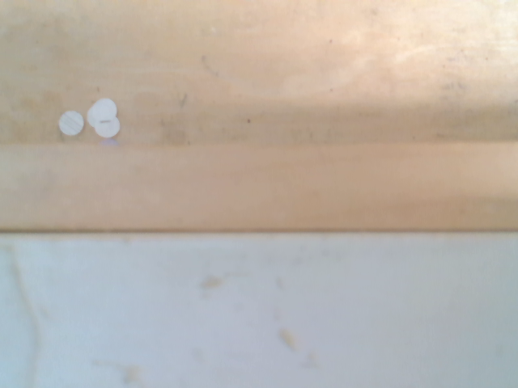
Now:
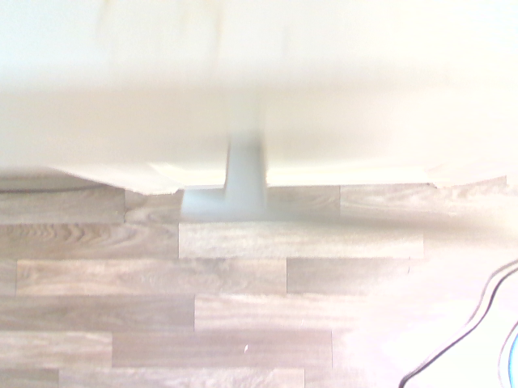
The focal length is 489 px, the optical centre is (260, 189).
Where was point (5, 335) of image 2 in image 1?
out of view
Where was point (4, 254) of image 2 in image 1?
out of view
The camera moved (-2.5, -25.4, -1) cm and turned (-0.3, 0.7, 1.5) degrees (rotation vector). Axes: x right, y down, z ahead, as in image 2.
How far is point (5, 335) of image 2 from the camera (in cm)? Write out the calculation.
Match in image 1: out of view, so can't triangulate
Depth by eye ≈ 90.8 cm
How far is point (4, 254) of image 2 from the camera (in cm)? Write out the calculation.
Match in image 1: out of view, so can't triangulate
Depth by eye ≈ 91.0 cm
